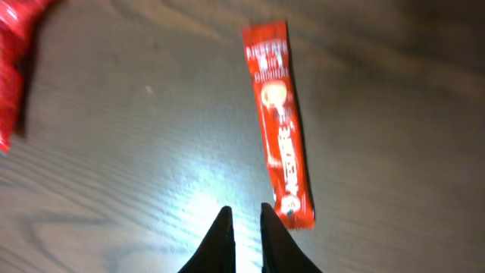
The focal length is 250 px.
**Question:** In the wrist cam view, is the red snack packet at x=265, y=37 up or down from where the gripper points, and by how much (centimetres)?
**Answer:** up by 6.1

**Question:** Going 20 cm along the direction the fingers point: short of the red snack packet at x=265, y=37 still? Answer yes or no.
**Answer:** No.

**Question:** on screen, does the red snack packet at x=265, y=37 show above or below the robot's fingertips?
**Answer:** Above.

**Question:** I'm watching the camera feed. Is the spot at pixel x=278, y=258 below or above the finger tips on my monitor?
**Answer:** Below.

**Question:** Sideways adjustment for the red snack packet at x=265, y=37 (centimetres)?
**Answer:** right by 1.8

